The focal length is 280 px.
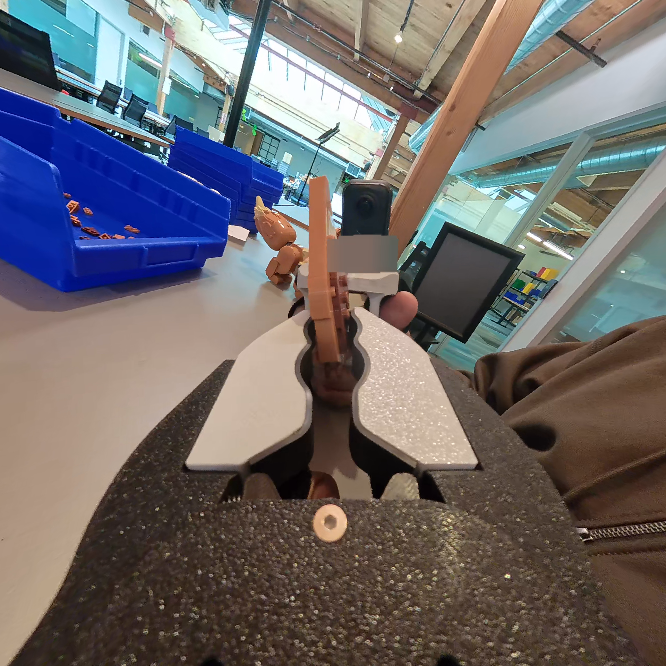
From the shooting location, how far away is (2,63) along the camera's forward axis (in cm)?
194.0

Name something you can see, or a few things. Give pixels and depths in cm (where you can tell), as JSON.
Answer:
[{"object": "grey table", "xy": [108, 342], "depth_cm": 21.4}, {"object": "long tan plate", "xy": [319, 252]}, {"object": "blue bin", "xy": [187, 252], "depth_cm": 32.8}]

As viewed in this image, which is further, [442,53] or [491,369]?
[442,53]

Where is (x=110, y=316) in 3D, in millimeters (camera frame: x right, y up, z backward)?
(-190, 14, -238)

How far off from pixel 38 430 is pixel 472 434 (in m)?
0.204

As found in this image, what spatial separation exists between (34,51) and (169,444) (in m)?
3.637

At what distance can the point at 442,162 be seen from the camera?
1.553m

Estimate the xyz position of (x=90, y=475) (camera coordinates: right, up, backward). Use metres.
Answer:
(-0.120, -0.071, -0.139)

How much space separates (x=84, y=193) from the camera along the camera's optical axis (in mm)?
406

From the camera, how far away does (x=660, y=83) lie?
1893mm

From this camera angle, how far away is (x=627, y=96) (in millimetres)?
2115

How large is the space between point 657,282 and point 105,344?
2391 mm

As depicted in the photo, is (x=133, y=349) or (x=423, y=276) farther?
(x=423, y=276)

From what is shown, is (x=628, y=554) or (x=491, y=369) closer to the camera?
(x=628, y=554)

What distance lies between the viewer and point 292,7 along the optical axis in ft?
14.657

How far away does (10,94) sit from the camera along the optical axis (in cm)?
34.0

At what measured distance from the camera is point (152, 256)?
282 mm

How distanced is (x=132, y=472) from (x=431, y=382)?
0.260 feet
